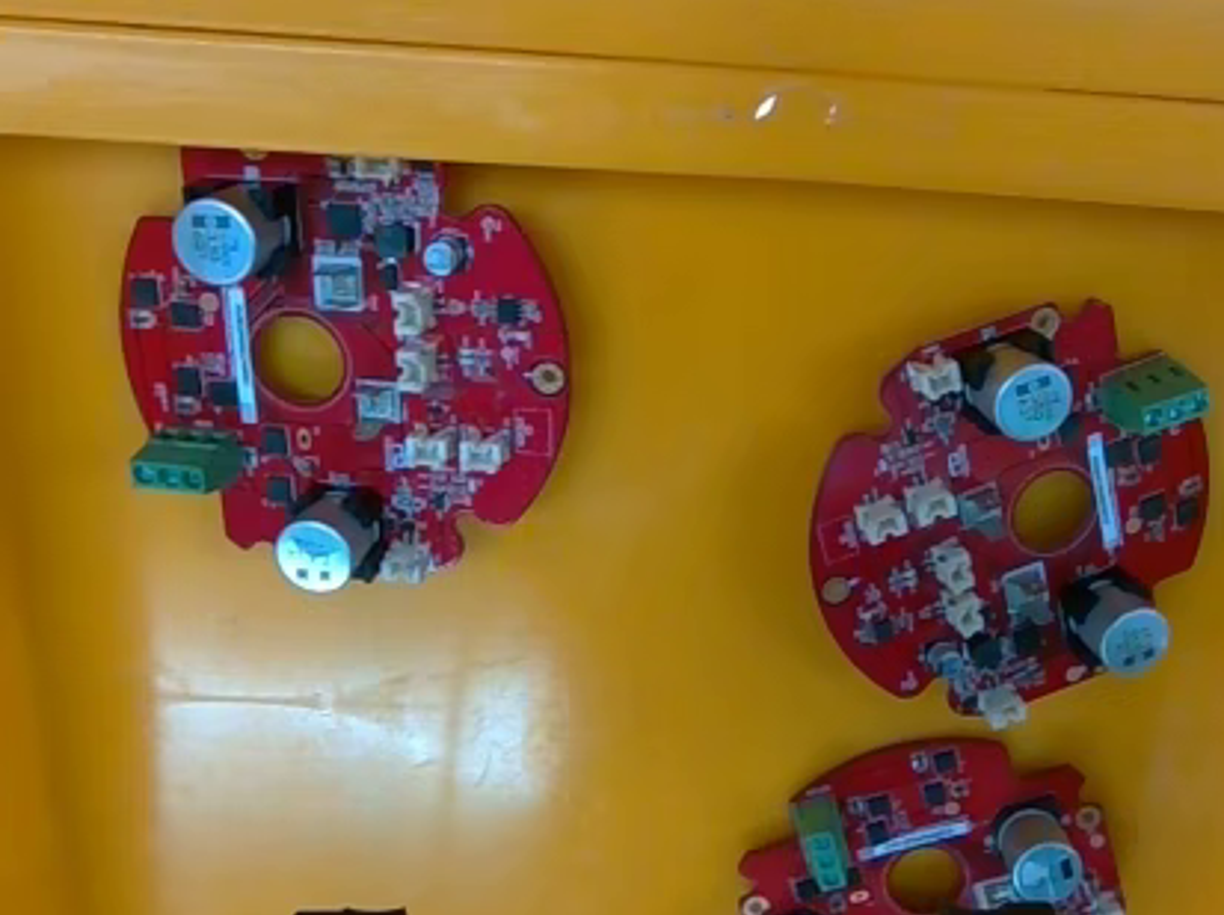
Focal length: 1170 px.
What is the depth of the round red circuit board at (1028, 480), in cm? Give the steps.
Physical size ≈ 8.7 cm
Opposite edges: (865, 670), (1134, 359)
Apparent size = √((1134 - 865)² + (670 - 359)²) = 411 px
Distance = focal length · physical size / apparent size = 1170 · 8.7 / 411 = 24.8 cm
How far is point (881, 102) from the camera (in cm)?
16.0
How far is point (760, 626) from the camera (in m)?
0.26
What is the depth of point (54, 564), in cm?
25.2
